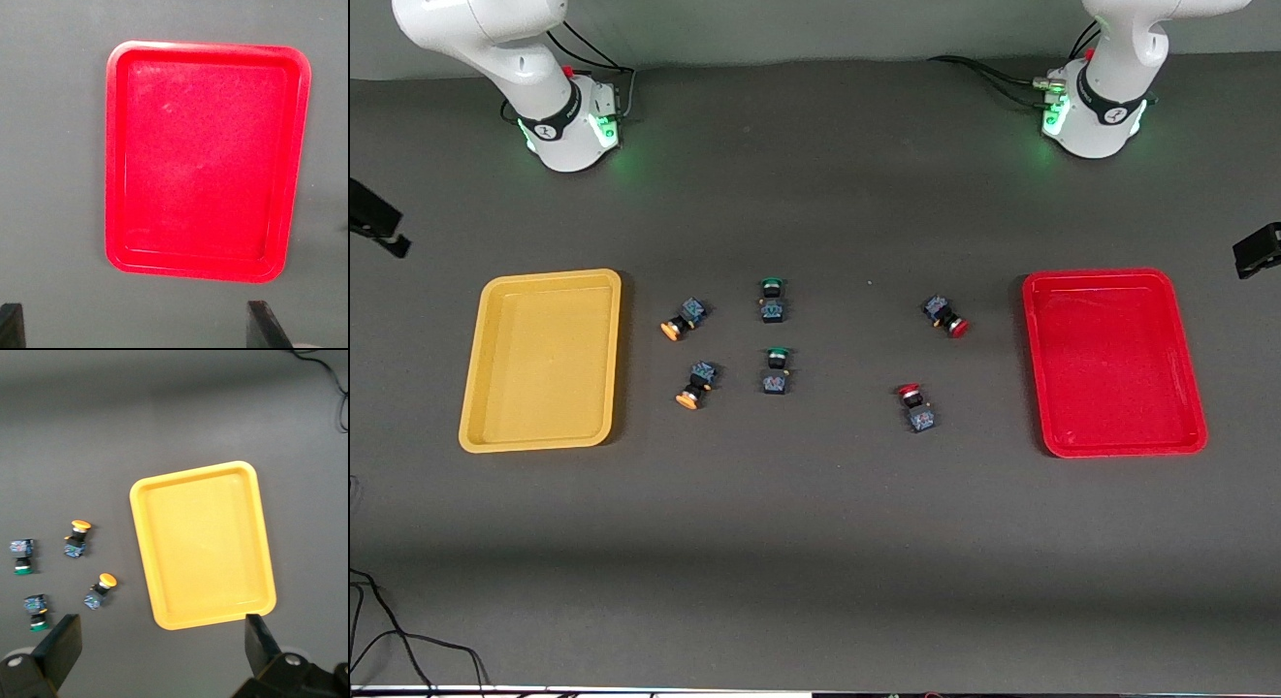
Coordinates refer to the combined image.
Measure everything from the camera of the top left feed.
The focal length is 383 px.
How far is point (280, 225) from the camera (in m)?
0.548
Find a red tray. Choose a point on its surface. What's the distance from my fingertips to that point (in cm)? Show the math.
Where the fingertips would meet: pixel (136, 327), depth ≈ 16.4 cm
Red tray: pixel (205, 159), depth ≈ 55.5 cm
Ahead = object depth - fingertip depth = 55.5 - 16.4 = 39.1 cm
Right of the fingertips ≈ 7.5 cm
Down from the fingertips ≈ -9.6 cm
Total distance = sqrt(ahead^2 + right^2 + down^2) = sqrt(39.1^2 + 7.5^2 + (-9.6)^2) = 41.0 cm
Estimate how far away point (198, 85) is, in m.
0.528
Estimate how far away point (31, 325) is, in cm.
66.0
